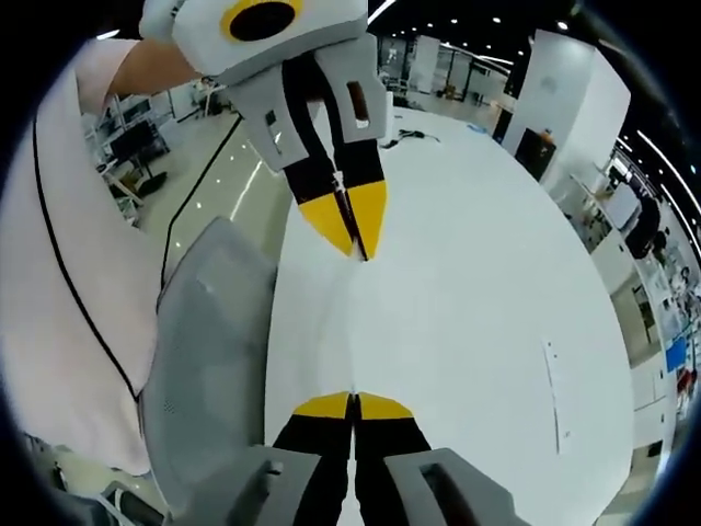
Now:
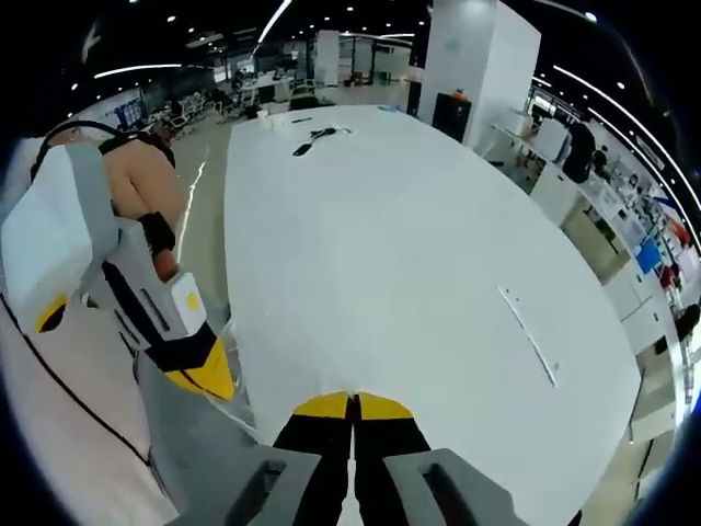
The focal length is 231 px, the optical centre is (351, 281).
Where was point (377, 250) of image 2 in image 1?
[440, 263]
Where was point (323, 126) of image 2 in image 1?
[413, 128]
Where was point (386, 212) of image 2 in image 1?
[457, 228]
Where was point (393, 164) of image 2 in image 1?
[473, 185]
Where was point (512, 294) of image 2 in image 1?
[552, 349]
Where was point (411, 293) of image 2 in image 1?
[461, 316]
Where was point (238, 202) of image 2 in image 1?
hidden
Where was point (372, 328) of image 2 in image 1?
[415, 338]
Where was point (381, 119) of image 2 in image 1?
[468, 138]
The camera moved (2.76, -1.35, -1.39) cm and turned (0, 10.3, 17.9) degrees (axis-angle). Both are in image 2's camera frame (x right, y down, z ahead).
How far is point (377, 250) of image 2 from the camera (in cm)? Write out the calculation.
Match in image 1: (440, 263)
Lens distortion: small
Without the rotation = (440, 263) rotated by (0, -10.3, -17.9) degrees = (386, 245)
Parallax in x = 386 − 377 = 9 px, too small to triangulate
Estimated depth ≈ 51.8 cm
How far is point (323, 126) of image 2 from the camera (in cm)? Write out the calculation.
Match in image 1: (413, 128)
Lens distortion: too large to triangulate
Estimated depth ≈ 101.2 cm
